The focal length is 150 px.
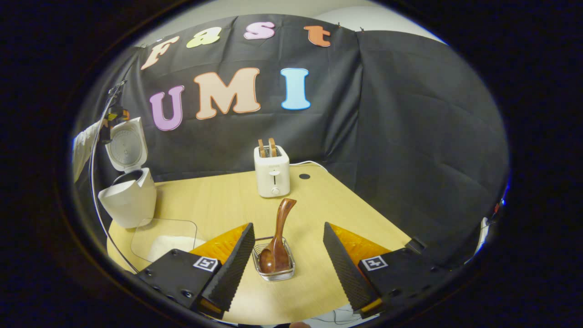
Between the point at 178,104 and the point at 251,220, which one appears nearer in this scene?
the point at 251,220

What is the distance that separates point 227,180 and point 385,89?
1.05 meters

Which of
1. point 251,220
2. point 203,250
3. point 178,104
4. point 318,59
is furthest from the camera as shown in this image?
point 318,59

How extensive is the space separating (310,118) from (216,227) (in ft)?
2.45

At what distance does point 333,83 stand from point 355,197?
2.432 feet

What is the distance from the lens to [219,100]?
2.097 feet

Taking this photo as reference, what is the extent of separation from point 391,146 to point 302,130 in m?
0.52

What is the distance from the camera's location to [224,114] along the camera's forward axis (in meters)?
0.68

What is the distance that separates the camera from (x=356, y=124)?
837mm

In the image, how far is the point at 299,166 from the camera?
30.76 inches

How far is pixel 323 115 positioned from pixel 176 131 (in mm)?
847

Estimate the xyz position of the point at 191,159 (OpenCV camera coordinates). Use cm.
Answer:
(-57.4, -4.9, 70.4)

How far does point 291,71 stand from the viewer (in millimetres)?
674

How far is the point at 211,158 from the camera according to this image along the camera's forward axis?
74.8cm

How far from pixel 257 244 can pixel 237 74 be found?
87.2 centimetres

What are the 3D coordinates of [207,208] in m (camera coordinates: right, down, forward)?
(-0.302, 0.173, 0.448)

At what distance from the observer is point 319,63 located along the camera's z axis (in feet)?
2.25

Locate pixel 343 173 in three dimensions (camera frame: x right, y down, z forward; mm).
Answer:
(338, 49, 912)

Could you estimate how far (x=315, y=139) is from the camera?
2.708 feet

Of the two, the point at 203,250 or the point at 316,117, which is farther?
the point at 316,117

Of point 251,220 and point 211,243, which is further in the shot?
point 251,220

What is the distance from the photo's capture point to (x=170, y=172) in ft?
2.17

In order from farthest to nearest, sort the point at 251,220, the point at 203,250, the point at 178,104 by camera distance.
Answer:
1. the point at 178,104
2. the point at 251,220
3. the point at 203,250
